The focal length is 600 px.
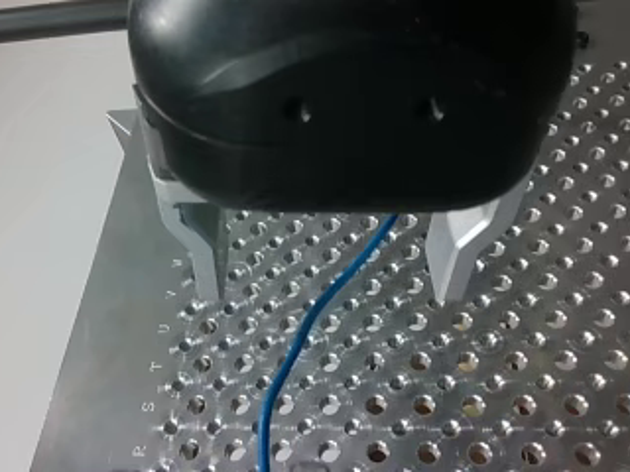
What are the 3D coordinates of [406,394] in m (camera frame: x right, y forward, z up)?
(0.039, 0.259, -0.068)

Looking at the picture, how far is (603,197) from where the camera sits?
31.1 cm

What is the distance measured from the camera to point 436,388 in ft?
0.851

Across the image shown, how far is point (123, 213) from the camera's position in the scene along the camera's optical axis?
1.128 ft

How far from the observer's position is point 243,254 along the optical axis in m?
0.316

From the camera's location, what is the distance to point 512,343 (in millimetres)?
268

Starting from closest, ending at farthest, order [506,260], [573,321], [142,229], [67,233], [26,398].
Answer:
[573,321]
[506,260]
[142,229]
[26,398]
[67,233]

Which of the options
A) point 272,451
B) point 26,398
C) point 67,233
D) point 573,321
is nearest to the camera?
point 272,451

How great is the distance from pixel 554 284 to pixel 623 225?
4.9 cm

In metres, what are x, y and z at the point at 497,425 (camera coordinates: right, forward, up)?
(0.074, 0.247, -0.077)

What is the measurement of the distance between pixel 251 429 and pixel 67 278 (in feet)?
3.482

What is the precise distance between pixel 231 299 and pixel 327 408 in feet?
0.243

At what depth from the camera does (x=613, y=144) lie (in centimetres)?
33.2

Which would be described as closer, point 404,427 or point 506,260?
point 404,427

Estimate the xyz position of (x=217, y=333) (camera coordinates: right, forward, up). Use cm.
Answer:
(-4.7, 28.8, -4.7)

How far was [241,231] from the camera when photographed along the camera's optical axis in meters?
0.325

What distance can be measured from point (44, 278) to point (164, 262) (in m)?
1.010

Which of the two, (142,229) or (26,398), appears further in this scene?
(26,398)

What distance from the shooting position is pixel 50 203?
1.338 m

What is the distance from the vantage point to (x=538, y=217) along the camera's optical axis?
31.1 cm

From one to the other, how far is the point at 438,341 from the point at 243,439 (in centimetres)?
9.7

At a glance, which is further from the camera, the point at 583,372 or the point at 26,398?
the point at 26,398

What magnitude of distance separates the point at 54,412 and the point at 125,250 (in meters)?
0.093
